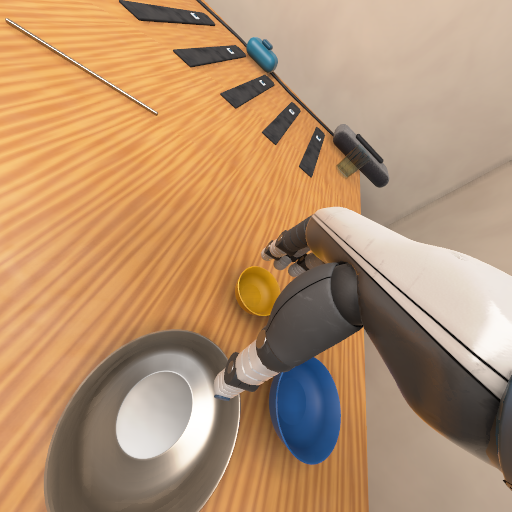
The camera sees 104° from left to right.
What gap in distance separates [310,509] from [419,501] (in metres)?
0.880

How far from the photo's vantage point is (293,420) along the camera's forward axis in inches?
12.40

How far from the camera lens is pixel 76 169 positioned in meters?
0.311

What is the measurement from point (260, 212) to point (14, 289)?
425mm

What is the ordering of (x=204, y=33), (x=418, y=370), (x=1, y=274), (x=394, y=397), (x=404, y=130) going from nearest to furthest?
(x=418, y=370)
(x=1, y=274)
(x=204, y=33)
(x=394, y=397)
(x=404, y=130)

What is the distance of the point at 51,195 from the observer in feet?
0.911

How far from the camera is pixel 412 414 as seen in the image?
2.904ft

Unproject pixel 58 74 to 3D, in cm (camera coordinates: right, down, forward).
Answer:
(-36.4, -33.5, 36.6)

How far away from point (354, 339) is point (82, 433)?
506 mm

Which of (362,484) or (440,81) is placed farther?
(440,81)

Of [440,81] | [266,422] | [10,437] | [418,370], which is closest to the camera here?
[418,370]

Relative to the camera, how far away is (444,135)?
3.986 ft

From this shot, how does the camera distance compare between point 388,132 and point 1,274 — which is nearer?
point 1,274

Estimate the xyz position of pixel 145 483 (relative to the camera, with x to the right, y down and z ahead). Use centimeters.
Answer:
(-11.2, 23.0, 20.1)

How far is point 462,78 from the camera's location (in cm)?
103.9

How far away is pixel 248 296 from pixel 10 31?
24.96 inches

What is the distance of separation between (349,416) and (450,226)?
1458 mm

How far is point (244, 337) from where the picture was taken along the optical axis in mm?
339

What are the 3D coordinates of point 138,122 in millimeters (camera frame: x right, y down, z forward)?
(-248, -282, 419)

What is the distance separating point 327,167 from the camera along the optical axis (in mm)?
893

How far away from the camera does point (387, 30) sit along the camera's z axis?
1.009 metres

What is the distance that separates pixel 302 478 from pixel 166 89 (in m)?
0.849

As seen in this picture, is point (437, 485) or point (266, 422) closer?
point (266, 422)
